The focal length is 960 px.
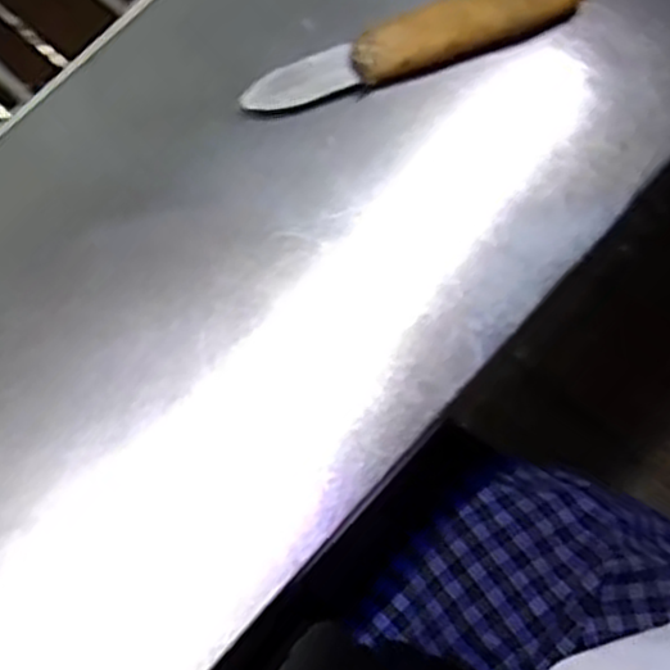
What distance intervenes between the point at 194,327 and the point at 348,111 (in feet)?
0.405

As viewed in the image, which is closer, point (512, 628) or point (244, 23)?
point (244, 23)

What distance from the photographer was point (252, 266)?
41.5 centimetres

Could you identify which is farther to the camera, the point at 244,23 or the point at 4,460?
the point at 244,23

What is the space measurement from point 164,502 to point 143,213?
0.127m

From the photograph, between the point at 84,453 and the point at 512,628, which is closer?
the point at 84,453

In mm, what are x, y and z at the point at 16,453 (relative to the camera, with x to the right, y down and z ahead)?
(-132, 49, 387)

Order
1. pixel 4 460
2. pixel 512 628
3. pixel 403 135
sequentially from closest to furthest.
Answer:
1. pixel 4 460
2. pixel 403 135
3. pixel 512 628

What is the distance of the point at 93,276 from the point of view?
41.0 centimetres

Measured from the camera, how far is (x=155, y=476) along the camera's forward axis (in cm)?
38.9

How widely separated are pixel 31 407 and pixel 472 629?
25.9 cm

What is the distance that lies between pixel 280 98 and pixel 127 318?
0.122 metres

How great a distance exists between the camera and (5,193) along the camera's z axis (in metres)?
0.413

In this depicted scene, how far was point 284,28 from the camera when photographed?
17.98 inches

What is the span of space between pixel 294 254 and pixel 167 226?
5.7 centimetres

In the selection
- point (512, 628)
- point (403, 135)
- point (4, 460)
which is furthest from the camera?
point (512, 628)

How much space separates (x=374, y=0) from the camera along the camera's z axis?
0.457 metres

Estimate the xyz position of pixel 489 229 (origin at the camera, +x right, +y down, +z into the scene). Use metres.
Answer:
(0.066, -0.046, 0.427)

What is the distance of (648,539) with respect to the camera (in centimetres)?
53.8

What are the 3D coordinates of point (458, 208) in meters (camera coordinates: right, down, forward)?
(0.053, -0.055, 0.428)

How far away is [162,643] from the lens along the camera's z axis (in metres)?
0.368

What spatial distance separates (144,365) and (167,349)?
0.039ft

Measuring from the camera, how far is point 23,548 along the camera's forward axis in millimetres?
375
